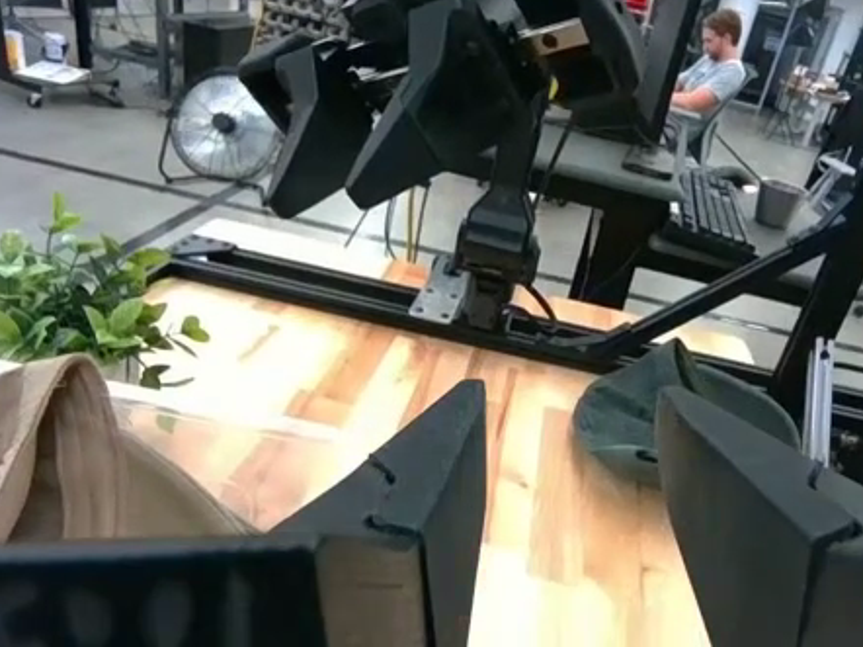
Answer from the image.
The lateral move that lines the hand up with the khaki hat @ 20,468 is 9.2 inches to the left.
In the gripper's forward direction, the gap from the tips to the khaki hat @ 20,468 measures 5.4 inches.
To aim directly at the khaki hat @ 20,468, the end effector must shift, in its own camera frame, down.
